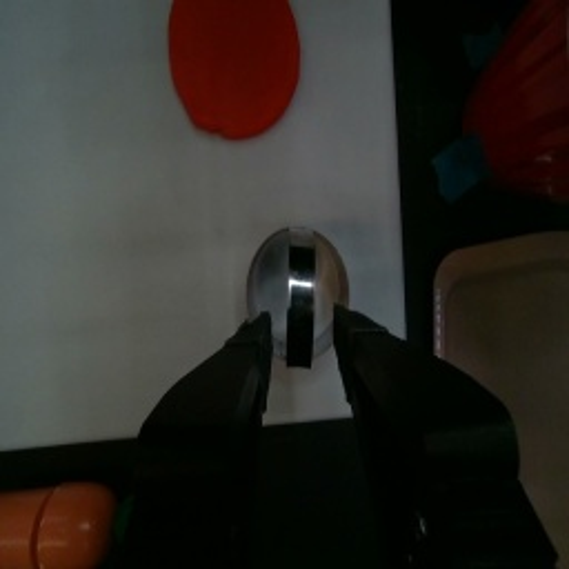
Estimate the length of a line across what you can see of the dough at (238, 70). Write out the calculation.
True size ≈ 7.8 cm
Edges: (172, 70), (298, 70)
Apparent size = 298 - 172 = 126 px
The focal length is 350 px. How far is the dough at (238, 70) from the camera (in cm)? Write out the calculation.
Distance = focal length · true size / apparent size = 350 · 7.8 / 126 = 21.7 cm
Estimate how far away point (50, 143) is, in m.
0.227
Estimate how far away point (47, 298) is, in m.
0.229
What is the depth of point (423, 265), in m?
0.223
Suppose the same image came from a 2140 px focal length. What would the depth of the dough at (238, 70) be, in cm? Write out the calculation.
Distance = focal length · true size / apparent size = 2140 · 7.8 / 126 = 132.5 cm
